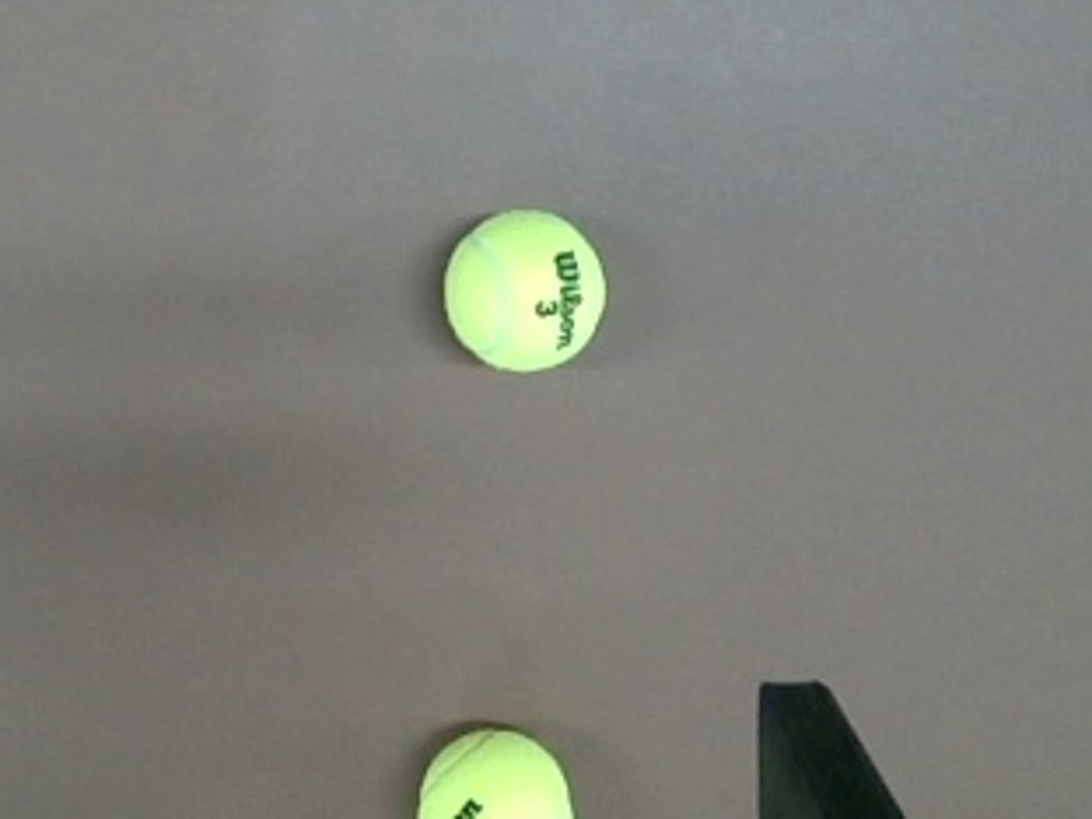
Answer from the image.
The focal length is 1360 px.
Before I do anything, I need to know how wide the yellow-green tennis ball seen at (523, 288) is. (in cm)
6.5cm
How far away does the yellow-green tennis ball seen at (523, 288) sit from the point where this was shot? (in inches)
21.6in
